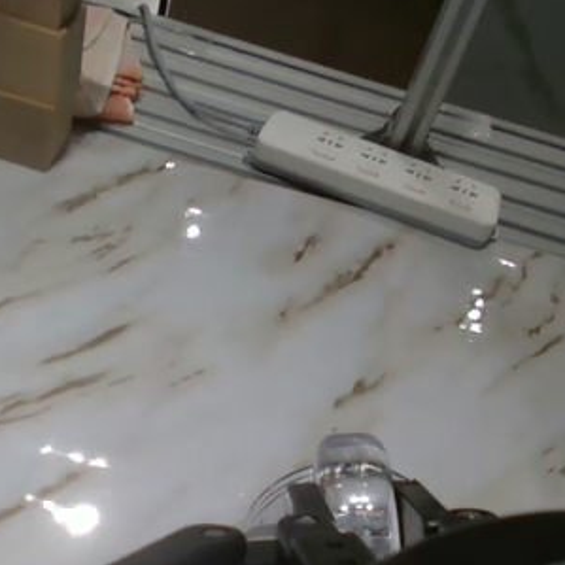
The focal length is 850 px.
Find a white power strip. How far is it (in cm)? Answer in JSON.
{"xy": [312, 154], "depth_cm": 75.4}
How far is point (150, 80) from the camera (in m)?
0.845
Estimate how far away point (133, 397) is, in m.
0.542
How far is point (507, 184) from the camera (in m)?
0.843
